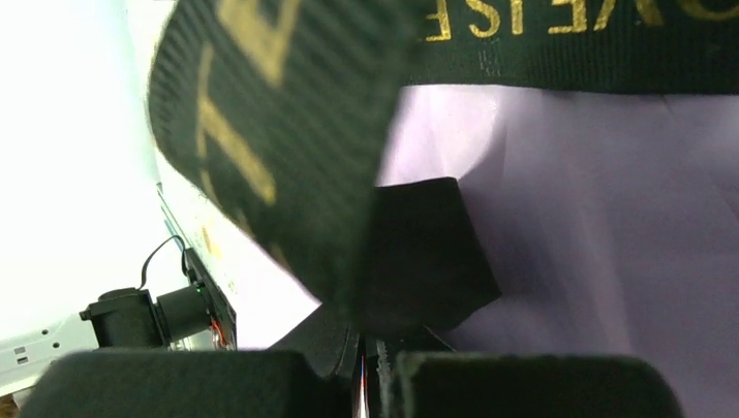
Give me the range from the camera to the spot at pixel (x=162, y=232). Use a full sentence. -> The camera sees the spot at pixel (x=162, y=232) at a depth of 83.4 centimetres.
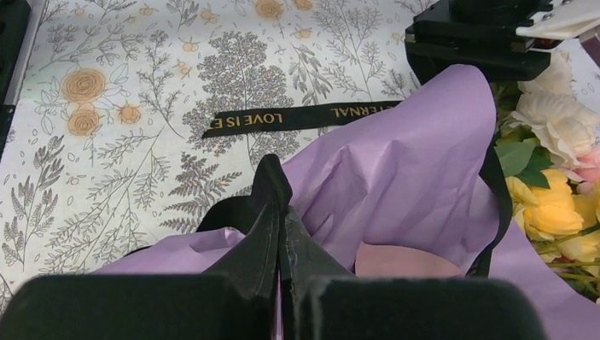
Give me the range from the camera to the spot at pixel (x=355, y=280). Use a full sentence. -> The camera sees the spot at pixel (x=355, y=280) at a depth of 3.4 centimetres.
